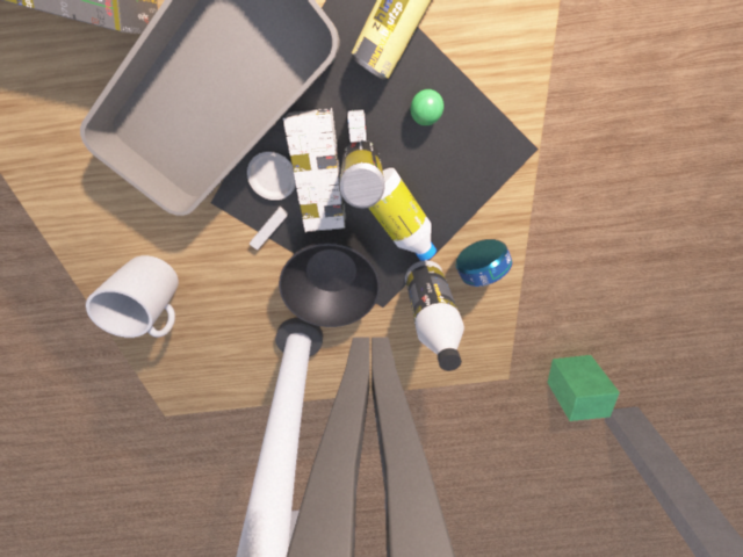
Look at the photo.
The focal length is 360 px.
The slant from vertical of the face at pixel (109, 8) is 90 deg.
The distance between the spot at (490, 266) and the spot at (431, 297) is 10.2 cm.
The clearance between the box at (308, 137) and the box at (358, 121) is 2.2 cm.
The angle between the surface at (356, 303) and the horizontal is 56 deg.
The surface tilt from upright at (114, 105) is 0 deg.
